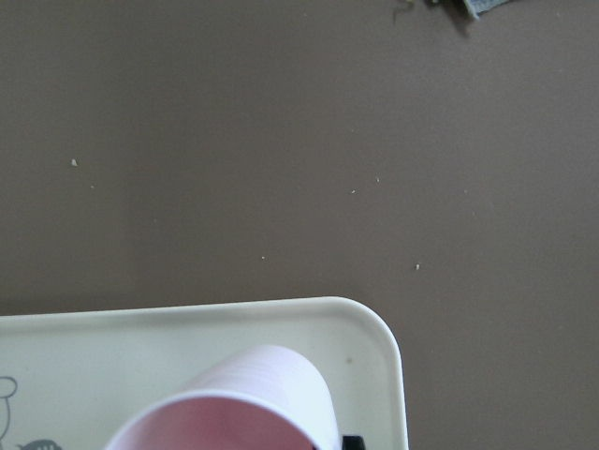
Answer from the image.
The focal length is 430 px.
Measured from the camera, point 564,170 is twenty-three centimetres away.
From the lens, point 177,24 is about twenty-six centimetres away.
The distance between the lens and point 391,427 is twenty-three centimetres.
